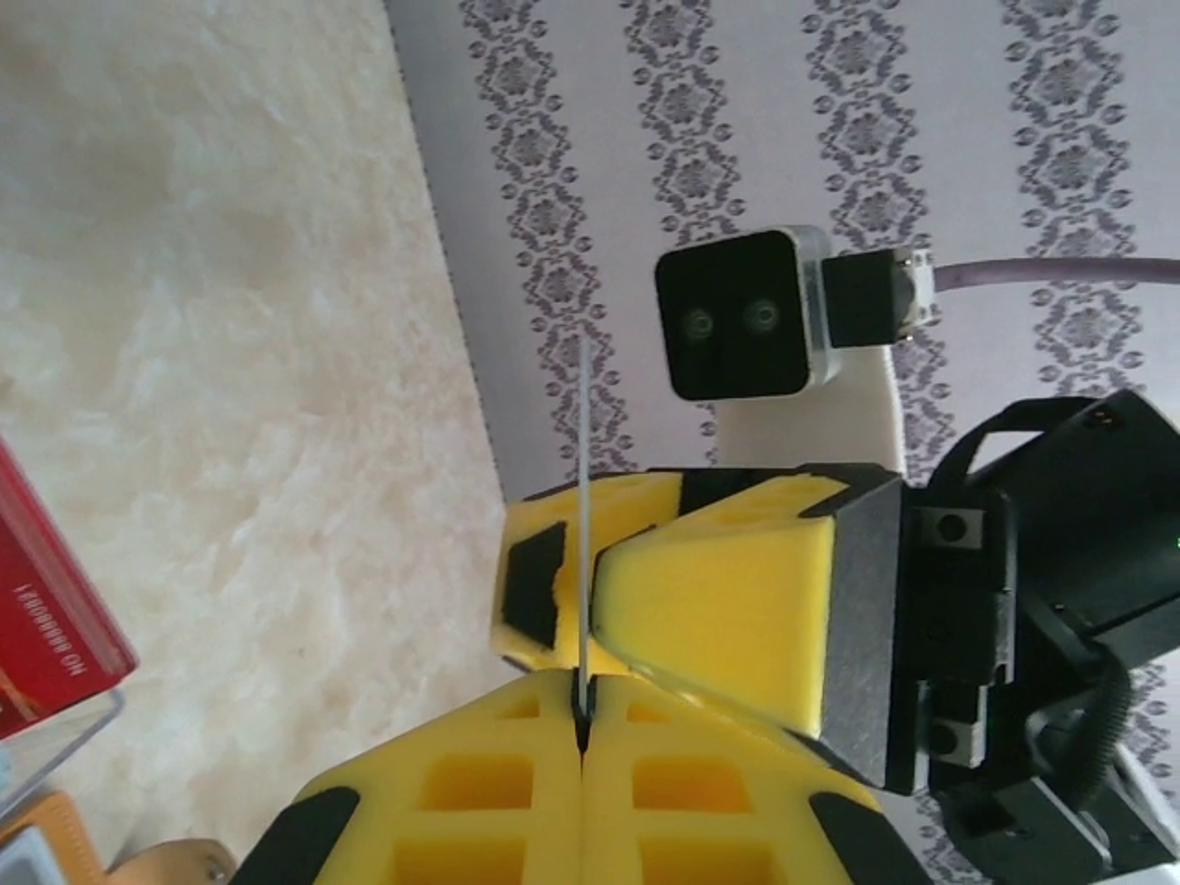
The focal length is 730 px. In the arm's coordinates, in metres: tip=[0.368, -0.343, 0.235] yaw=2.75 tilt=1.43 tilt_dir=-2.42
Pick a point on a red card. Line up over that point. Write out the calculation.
Red card: at (47, 590)
Spot straight below the gripper: left of the image
Error right in the image ~ 0.021 m
Error up in the image ~ 0.046 m
Image right, in the arm's axes = (cos(yaw), sin(yaw)) = (cos(2.75), sin(2.75)) = (-0.924, 0.382)
Image up, in the arm's axes = (-sin(yaw), cos(yaw)) = (-0.382, -0.924)
Move = error right * image right + error up * image up = 0.021 * (-0.924, 0.382) + 0.046 * (-0.382, -0.924) = (-0.037, -0.034) m
Target = tip + move = (0.368, -0.343) + (-0.037, -0.034) = (0.331, -0.377) m
Distance to move = sqrt((-0.037)**2 + (-0.034)**2) = 0.050 m
Lined up already (within 0.02 m)? 0.050 >= 0.02, so no
